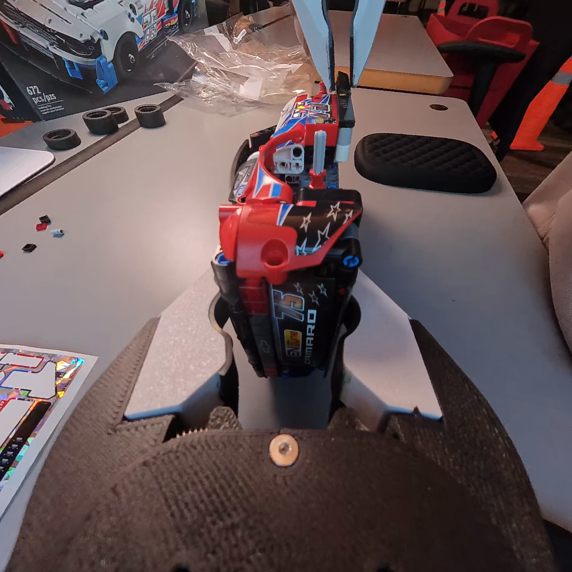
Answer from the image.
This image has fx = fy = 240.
Prompt: What is the direct line distance between the sticker sheet at (34, 399) and the orange cone at (545, 102)?
Options: 312 centimeters | 1380 centimeters | 657 centimeters
Response: 312 centimeters

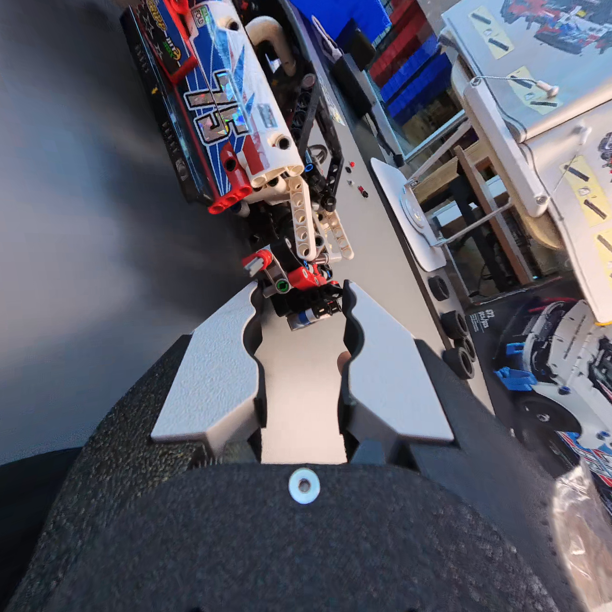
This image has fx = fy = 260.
Prompt: What is the direct line distance between the plastic bag at (583, 529) and the car at (231, 109)?
Options: 188 centimeters | 45 centimeters | 117 centimeters | 73 centimeters
Response: 45 centimeters

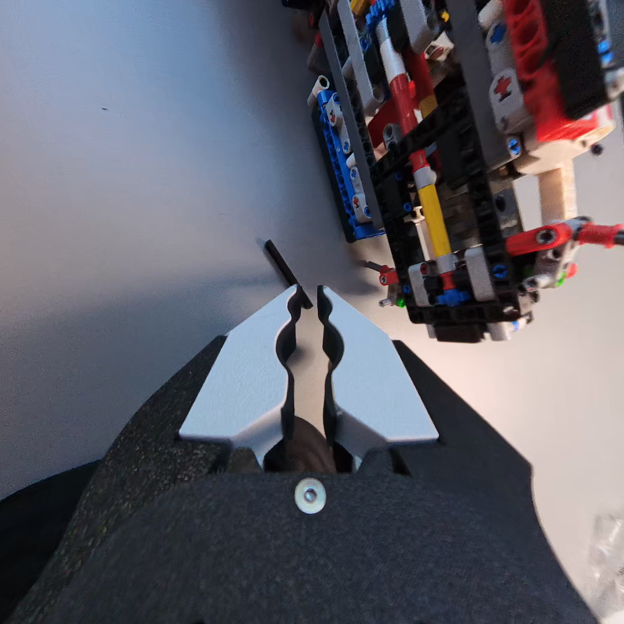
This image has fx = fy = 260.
Prompt: What is the direct line distance between the thin black axle rod at (287, 271) and the surface at (425, 218)?
Options: 85 centimeters | 8 centimeters | 39 centimeters | 18 centimeters
Response: 8 centimeters

